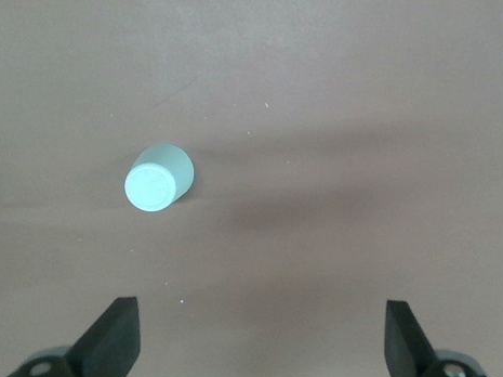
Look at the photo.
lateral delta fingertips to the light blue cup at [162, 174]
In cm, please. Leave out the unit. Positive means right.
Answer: -13.2
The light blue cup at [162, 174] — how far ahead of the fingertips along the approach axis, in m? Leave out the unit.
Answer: 0.307
